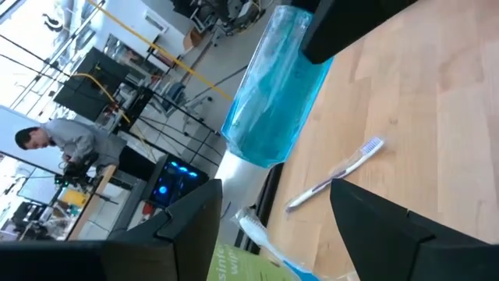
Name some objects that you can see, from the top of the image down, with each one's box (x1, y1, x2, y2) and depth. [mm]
black monitor: [54, 48, 129, 121], 2226 mm
wrapped toothbrush: [285, 137, 384, 212], 356 mm
yellow box: [59, 188, 90, 208], 2191 mm
wrapped toothbrush: [235, 208, 320, 281], 233 mm

